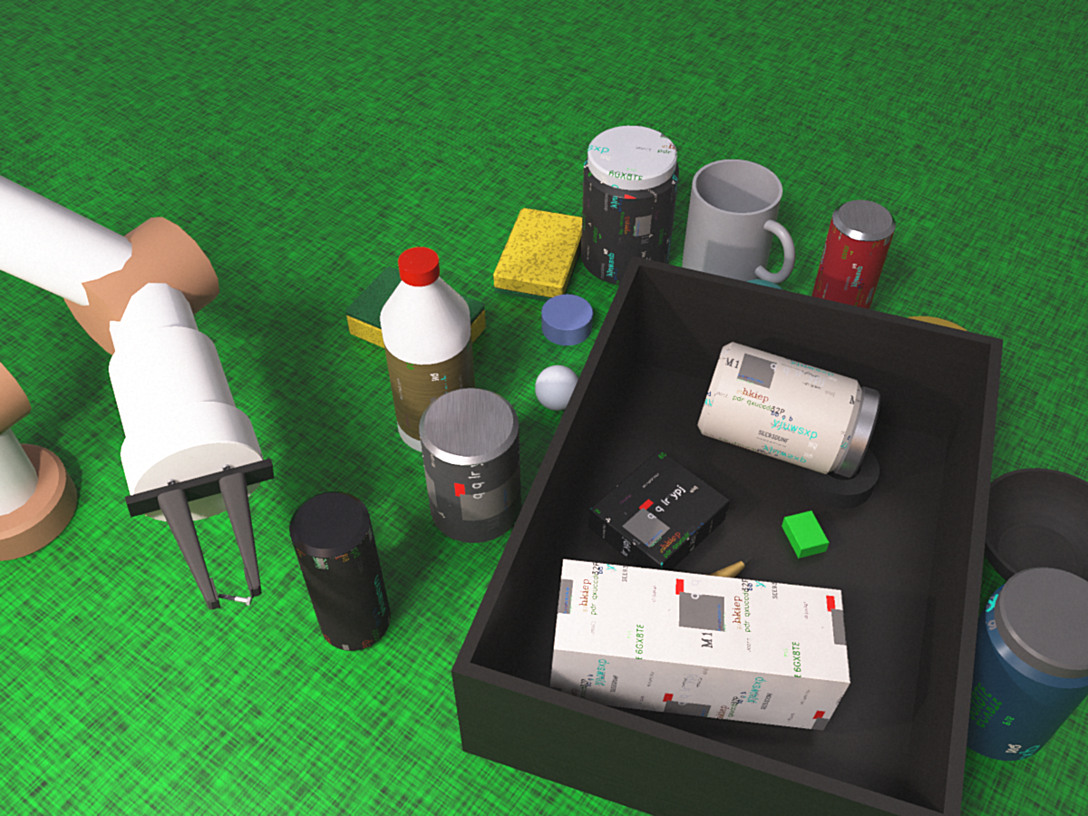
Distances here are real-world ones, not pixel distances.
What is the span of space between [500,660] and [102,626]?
309mm

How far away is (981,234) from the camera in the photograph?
1096 millimetres

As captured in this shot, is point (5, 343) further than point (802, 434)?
Yes

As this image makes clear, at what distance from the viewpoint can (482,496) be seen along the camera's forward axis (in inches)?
31.55

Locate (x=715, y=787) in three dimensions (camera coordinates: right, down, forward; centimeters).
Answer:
(10.4, 22.9, 64.6)

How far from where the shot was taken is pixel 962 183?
1.15 m

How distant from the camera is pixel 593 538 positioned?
2.793 ft

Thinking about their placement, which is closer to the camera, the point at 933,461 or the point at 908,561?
the point at 908,561

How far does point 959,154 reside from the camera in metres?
1.18

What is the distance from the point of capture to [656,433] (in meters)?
0.92

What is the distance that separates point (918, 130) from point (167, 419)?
920 mm

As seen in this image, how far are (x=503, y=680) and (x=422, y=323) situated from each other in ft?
0.94

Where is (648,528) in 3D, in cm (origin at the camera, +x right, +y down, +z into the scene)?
(8.1, 9.3, 82.5)

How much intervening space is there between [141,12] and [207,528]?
0.84 m

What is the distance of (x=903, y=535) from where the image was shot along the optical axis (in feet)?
2.80

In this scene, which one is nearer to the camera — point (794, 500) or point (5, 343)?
point (794, 500)

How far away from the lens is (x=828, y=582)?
2.705 ft
